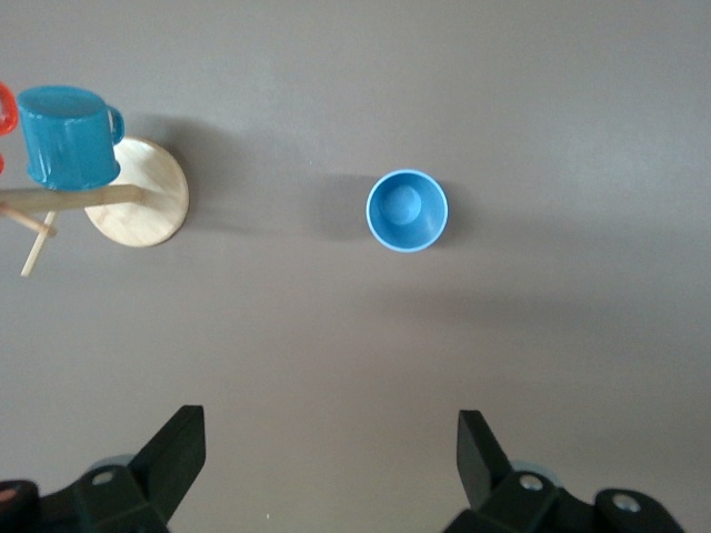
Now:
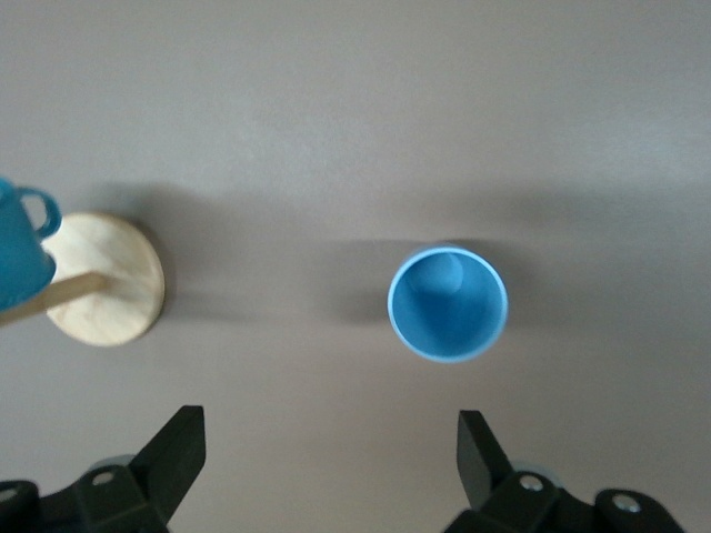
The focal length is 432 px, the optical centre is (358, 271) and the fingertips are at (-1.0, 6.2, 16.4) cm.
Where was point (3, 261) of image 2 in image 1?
[90, 154]
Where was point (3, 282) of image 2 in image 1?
[84, 170]
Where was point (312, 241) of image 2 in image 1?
[309, 173]
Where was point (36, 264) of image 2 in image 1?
[109, 162]
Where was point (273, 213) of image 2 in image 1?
[280, 149]
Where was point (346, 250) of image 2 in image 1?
[335, 181]
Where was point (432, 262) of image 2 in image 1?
[400, 195]
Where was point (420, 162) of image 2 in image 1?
[395, 119]
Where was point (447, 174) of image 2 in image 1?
[414, 129]
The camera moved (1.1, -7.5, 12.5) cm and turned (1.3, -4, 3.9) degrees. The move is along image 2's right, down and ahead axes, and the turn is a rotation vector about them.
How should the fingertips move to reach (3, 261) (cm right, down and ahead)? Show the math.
In image 1: (90, 154)
Lens distortion: small
Without the rotation = (90, 154) rotated by (-1.3, 4, -3.9) degrees = (125, 185)
Parallax in x = 125 - 3 = 122 px
Pixels from centre = 125 - 358 = -233 px
Depth = (focal length * move right - pixels from centre * move ahead) / parallax = (432 * 1.1 - (-233) * 12.5) / 122 = (475.2 - (-2912.5)) / 122 = 3387.7 / 122 = 27.8 cm
Right of the camera ~ -23.1 cm
Down from the camera ~ -0.6 cm
From the fingertips = (right, down, depth) - fingertips = (-23.1, -0.6, 27.8) - (-1.0, 6.2, 16.4) = (-22.1, -6.8, 11.4) cm
Between the fingers? no
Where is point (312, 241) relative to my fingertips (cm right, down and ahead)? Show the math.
In image 1: (309, 173)
Lens distortion: small
Without the rotation = (309, 173) rotated by (-1.3, 4, -3.9) degrees = (333, 186)
Parallax in y = 186 - 241 = -55 px
Pixels from centre = 186 - 271 = -85 px
Depth = (focal length * move down - pixels from centre * move ahead) / parallax = (432 * (-7.5) - (-85) * 12.5) / (-55) = (-3240 - (-1062.5)) / (-55) = -2177.5 / (-55) = 39.6 cm
Right of the camera = (x - centre x) * depth / focal length = (312 - 358) * 39.6 / 432 = -4.2 cm
Down from the camera = (y - centre y) * depth / focal length = (241 - 271) * 39.6 / 432 = -2.8 cm
From the fingertips = (right, down, depth) - fingertips = (-4.2, -2.8, 39.6) - (-1.0, 6.2, 16.4) = (-3.2, -9.0, 23.2) cm
Between the fingers? no
